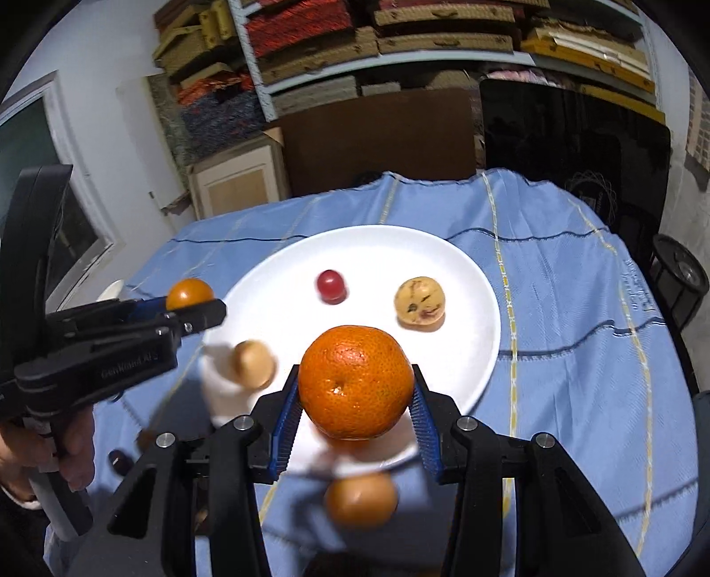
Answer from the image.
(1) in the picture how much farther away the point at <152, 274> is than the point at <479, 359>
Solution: It's 28 centimeters deeper.
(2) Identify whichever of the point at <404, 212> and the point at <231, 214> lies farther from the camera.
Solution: The point at <231, 214> is the farther one.
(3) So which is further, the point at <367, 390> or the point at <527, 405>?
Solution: That's the point at <527, 405>.
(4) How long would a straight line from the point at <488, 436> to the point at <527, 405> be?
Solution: Estimated: 13 centimeters.
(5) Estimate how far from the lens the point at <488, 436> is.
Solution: 6 centimeters.
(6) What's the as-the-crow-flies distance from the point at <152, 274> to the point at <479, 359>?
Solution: Straight line: 59 centimeters.
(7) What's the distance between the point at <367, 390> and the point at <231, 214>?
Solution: That's roughly 59 centimeters.
